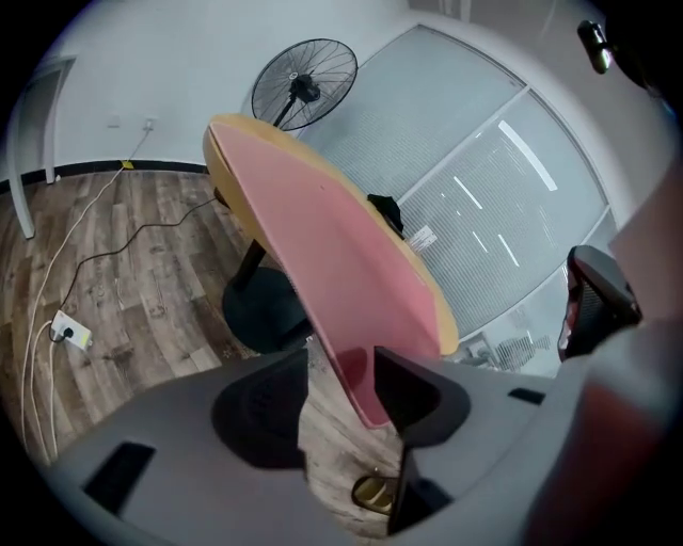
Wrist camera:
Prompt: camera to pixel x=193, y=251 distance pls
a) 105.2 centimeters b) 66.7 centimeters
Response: b

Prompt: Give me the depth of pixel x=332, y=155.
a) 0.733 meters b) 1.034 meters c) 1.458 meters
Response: b

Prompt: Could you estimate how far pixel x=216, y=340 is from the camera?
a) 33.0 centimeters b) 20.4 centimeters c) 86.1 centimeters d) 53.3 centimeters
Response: d

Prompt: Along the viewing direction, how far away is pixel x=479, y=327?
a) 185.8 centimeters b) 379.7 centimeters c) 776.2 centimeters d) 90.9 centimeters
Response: d

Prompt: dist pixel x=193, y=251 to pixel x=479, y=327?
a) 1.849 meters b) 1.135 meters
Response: a

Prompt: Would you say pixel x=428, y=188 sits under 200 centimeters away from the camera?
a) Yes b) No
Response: a

